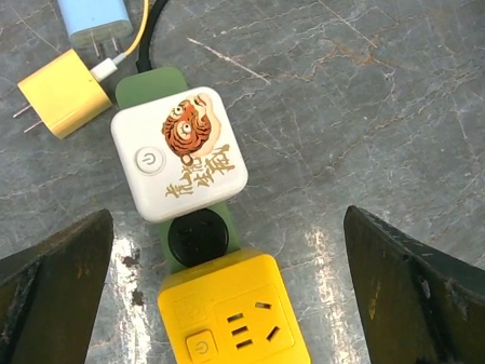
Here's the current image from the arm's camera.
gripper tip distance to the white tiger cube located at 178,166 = 2.4 in
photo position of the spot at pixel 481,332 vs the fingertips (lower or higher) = Lower
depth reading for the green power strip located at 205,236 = 10.2 in
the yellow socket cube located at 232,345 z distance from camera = 7.6 in
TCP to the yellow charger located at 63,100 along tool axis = 4.8 in
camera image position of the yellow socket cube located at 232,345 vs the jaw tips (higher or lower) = Lower
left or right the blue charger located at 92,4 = Left
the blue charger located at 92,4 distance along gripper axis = 7.0 in
